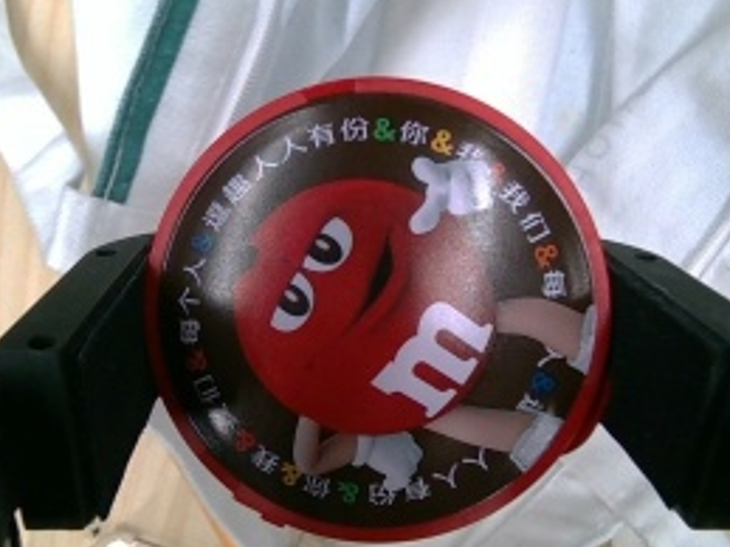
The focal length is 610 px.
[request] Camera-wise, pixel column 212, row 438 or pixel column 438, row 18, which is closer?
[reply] Of pixel column 212, row 438 and pixel column 438, row 18, the lower depth value goes to pixel column 212, row 438.
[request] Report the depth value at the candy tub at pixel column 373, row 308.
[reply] The candy tub at pixel column 373, row 308 appears at a camera distance of 77 mm.
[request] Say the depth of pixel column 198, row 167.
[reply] The camera sees pixel column 198, row 167 at a depth of 79 mm.
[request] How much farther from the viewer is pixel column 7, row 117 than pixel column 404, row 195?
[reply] Compared with pixel column 404, row 195, pixel column 7, row 117 is farther from the lens by 136 mm.
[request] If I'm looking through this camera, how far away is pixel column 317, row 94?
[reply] Pixel column 317, row 94 lies at roughly 78 mm from the camera.
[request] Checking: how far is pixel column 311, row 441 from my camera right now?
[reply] Seen from the camera, pixel column 311, row 441 lies at a depth of 78 mm.
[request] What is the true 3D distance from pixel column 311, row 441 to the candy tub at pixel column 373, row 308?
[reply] The vector from pixel column 311, row 441 to the candy tub at pixel column 373, row 308 has a length of 19 mm.
